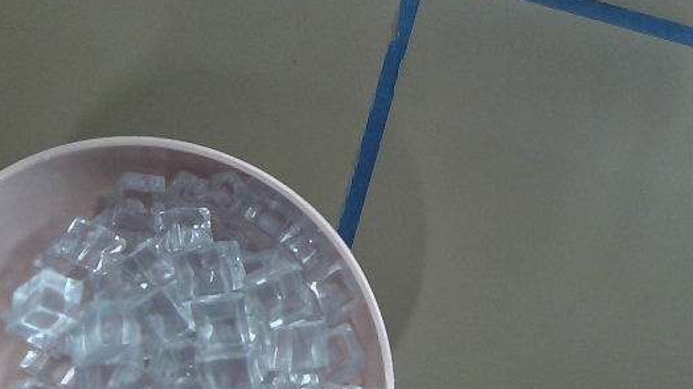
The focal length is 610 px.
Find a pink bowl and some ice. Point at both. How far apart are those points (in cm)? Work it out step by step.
Pink bowl: at (57, 184), depth ≈ 26.1 cm
Ice: at (45, 303), depth ≈ 26.1 cm
Difference across the image ≈ 5.1 cm
Depth difference = 26.1 - 26.1 = 0.0 cm
Distance = √(difference across the image² + depth difference²) = √(5.1² + 0.0²) = 5.1 cm
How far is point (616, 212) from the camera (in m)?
0.332
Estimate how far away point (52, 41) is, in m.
0.329
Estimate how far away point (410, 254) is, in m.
0.332
